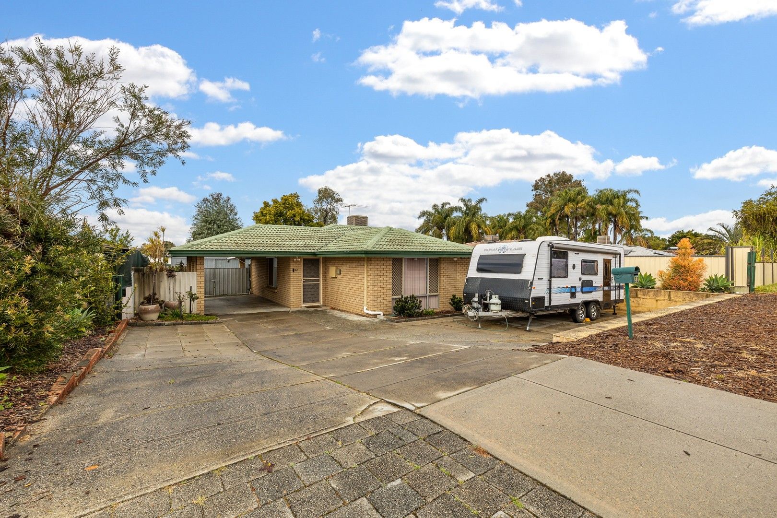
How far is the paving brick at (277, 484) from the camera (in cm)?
278.9
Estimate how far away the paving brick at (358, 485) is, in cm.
281.8
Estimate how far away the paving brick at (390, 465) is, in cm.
302.3
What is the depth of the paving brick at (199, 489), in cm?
274.8
